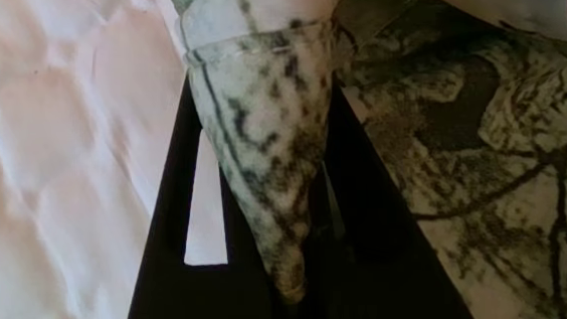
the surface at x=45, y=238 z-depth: 37 cm.
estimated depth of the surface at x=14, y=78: 37 cm.
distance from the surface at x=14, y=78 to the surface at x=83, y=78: 4 cm.
